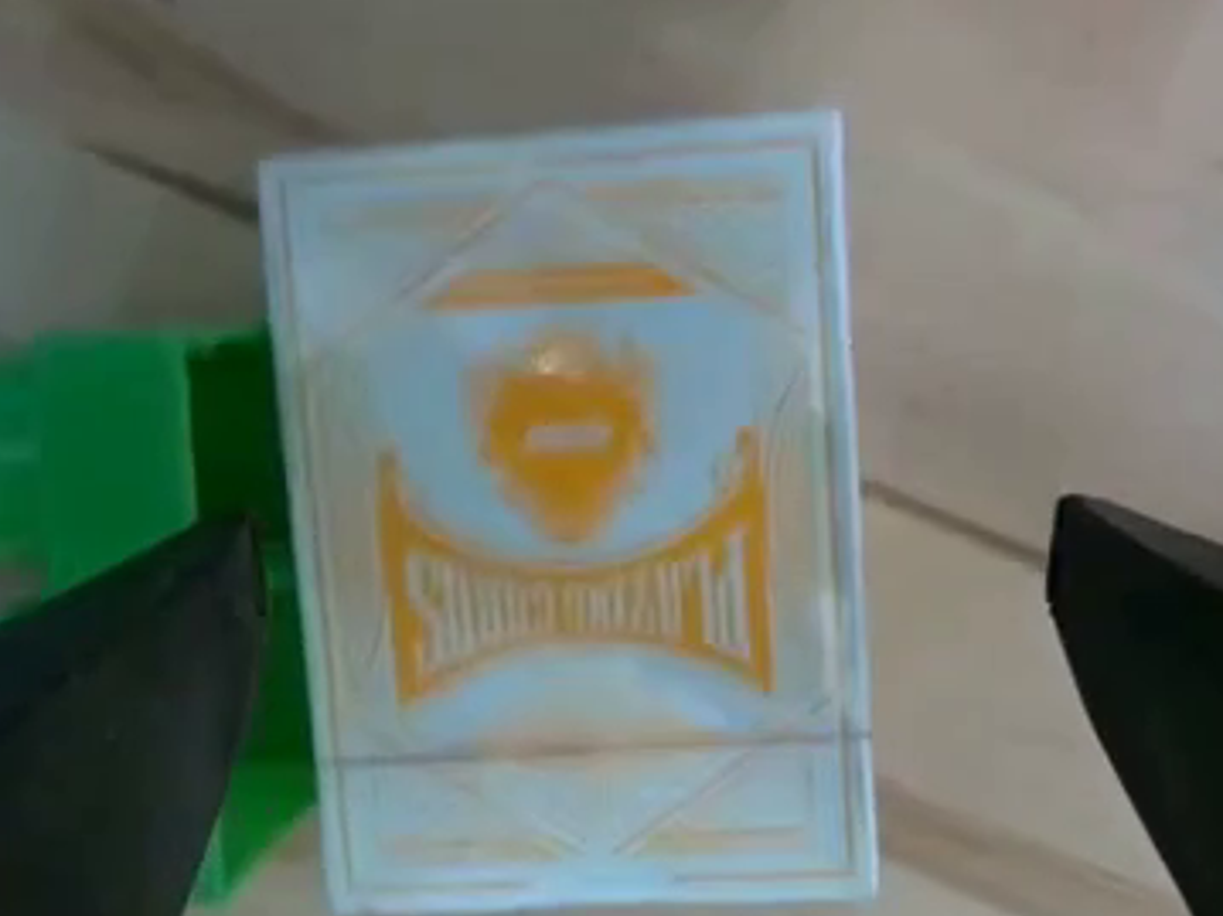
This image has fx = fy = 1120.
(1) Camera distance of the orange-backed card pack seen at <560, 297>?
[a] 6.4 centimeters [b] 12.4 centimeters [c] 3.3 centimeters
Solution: [b]
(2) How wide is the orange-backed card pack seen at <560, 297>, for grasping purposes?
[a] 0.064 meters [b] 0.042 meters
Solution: [a]
